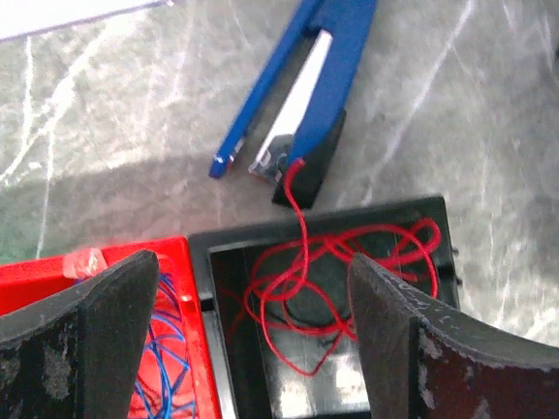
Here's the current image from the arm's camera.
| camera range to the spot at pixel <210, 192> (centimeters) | 27.7 |
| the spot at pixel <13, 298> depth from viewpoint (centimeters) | 21.9 |
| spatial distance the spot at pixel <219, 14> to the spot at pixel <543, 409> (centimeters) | 27.7 |
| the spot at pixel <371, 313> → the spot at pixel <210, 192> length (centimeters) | 18.1 |
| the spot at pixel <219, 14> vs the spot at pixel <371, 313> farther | spot at pixel <219, 14> |
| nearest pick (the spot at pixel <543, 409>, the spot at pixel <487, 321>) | spot at pixel <543, 409> |
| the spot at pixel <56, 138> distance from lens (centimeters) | 28.5 |
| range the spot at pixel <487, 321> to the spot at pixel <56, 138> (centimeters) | 31.1 |
